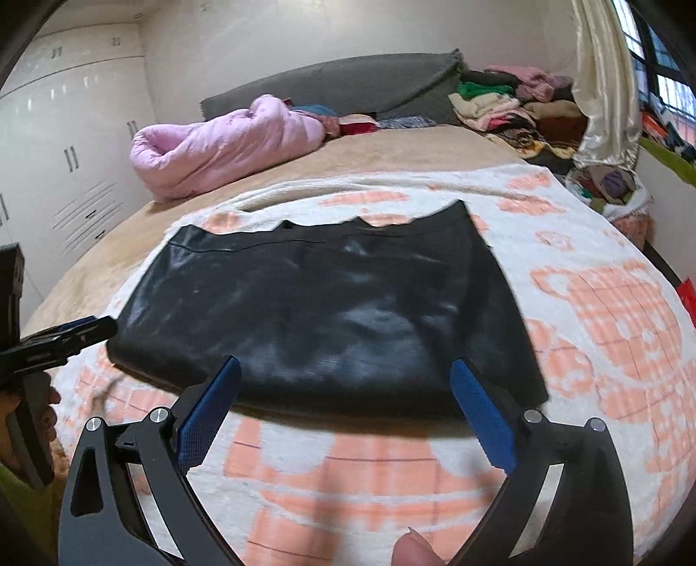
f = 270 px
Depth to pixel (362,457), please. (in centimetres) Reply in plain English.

By my estimate, pixel (362,457) is 15.6 centimetres from the camera.

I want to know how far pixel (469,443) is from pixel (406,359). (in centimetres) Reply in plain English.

Pixel (406,359) lies at a distance from pixel (469,443) of about 7.9 centimetres.

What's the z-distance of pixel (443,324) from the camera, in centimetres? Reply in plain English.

Pixel (443,324) appears at a camera distance of 18.6 centimetres.

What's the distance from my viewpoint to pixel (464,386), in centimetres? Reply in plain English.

The distance from the camera to pixel (464,386) is 9.6 centimetres.

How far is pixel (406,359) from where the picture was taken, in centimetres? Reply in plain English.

Measured from the camera, pixel (406,359) is 17.0 centimetres away.

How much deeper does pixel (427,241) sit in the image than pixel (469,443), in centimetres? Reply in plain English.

The distance from the camera to pixel (427,241) exceeds that to pixel (469,443) by 12.3 centimetres.

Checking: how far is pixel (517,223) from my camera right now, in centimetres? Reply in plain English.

From the lens, pixel (517,223) is about 36.1 centimetres away.

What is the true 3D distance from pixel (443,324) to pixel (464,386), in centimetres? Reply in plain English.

The estimated distance from pixel (464,386) to pixel (443,324) is 9.4 centimetres.

